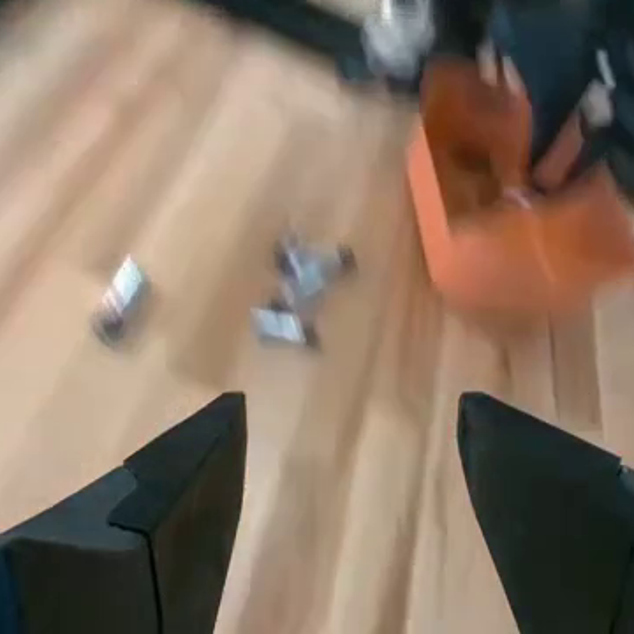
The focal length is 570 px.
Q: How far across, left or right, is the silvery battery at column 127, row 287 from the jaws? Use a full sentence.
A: The side offset from the fingertips to the silvery battery at column 127, row 287 works out to 12.6 cm to the left.
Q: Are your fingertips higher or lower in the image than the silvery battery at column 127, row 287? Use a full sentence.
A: In the image, the fingertips appear lower than the silvery battery at column 127, row 287.
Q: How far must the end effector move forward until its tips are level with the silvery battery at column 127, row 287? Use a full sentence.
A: Measured along the approach axis, the fingertips are short of the silvery battery at column 127, row 287 by 24.8 cm.
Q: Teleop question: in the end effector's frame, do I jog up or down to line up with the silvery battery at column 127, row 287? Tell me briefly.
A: It's down in the gripper's frame.
